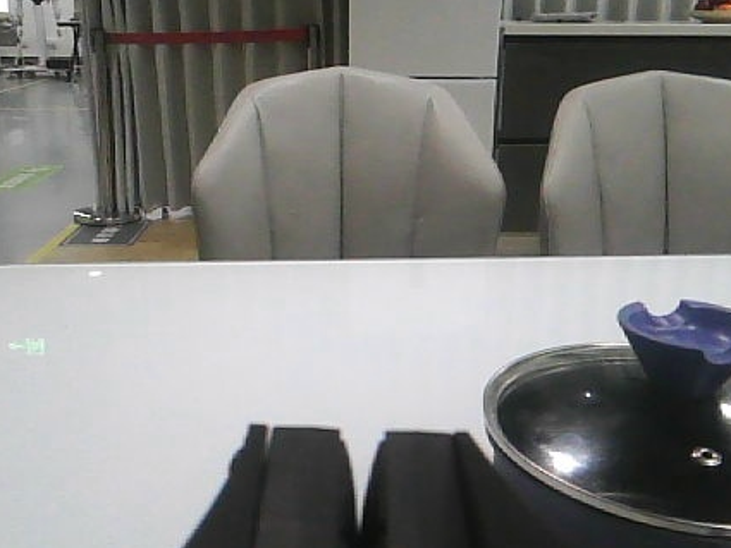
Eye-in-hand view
Which is the more distant of the point at (x=583, y=165) and the point at (x=472, y=512)? the point at (x=583, y=165)
distance camera the point at (x=375, y=304) 78.8 cm
Camera-wise, the point at (x=522, y=526) or the point at (x=238, y=435), which is closer? the point at (x=522, y=526)
distance camera the point at (x=654, y=432) 35.3 cm
What's the camera depth reading for the point at (x=102, y=383)? 62.1 cm
